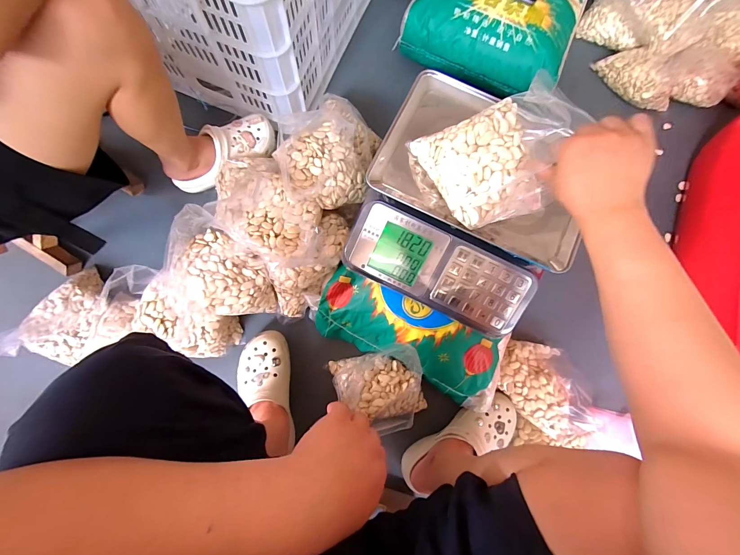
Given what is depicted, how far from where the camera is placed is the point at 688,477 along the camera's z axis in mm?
203

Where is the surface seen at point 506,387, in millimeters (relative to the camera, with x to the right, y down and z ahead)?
(279, 223, 650)

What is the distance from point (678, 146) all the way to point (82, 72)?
1252 mm

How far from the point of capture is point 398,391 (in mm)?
656

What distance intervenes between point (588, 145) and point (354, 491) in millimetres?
378

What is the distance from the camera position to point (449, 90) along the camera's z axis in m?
0.526

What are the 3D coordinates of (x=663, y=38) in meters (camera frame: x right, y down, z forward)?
(0.716, -0.585, 0.778)

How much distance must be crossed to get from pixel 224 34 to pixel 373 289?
1.722 ft

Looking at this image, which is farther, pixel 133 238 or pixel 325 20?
pixel 133 238

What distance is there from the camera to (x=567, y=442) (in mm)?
631

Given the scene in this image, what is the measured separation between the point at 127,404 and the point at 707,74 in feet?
4.208

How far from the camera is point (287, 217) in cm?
58.3

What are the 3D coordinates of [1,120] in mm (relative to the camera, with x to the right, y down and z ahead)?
(-434, -185, 375)

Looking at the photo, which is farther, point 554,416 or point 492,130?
point 554,416

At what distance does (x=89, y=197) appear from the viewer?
1.837 ft

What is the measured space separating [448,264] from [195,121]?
686 mm

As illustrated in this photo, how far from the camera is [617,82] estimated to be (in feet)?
2.690

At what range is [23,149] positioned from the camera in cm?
41.0

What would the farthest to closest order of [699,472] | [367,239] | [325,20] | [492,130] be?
[325,20], [367,239], [492,130], [699,472]

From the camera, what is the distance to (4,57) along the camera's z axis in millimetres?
311

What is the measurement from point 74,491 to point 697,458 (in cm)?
38.6

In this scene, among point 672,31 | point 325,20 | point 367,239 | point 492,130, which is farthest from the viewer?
point 672,31

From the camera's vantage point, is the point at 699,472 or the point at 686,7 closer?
the point at 699,472
